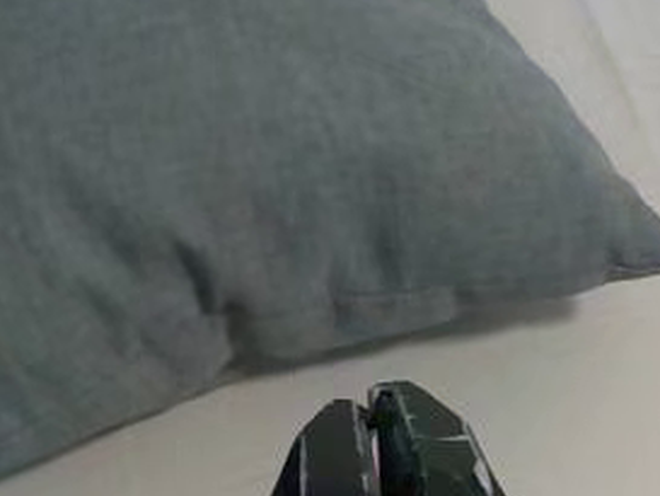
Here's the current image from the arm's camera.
The distance from the camera to the surface at [624, 20] exceeds that to the surface at [424, 238] by 11.5 cm.
For the surface at [68, 289] versus the surface at [296, 489], the deeper object is the surface at [68, 289].
In the real scene, the surface at [334, 289] and the surface at [66, 175] are separated by 9.0 cm, point to point.
Looking at the surface at [66, 175] and the surface at [448, 15], the camera sits closer to the surface at [66, 175].
The range from the camera to the surface at [334, 289] is 31.2 cm.
